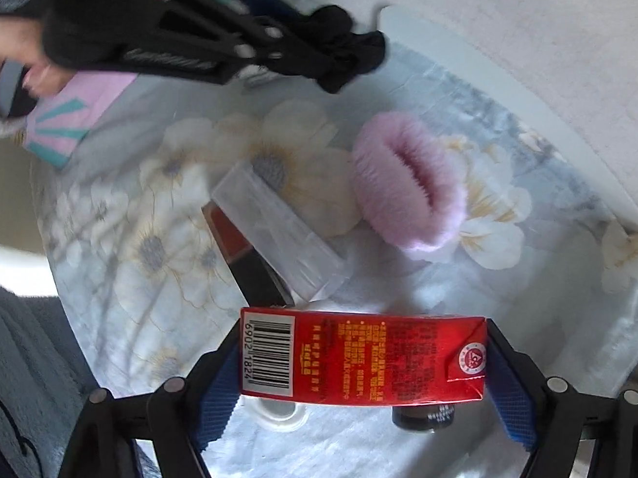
the fluffy pink sock roll width across - 6.6 centimeters.
camera range to the red milk carton - 8.6 centimeters.
d(the small black cylinder at pixel column 424, row 417, the fluffy pink sock roll at pixel column 407, row 183) - 10.6 centimeters.
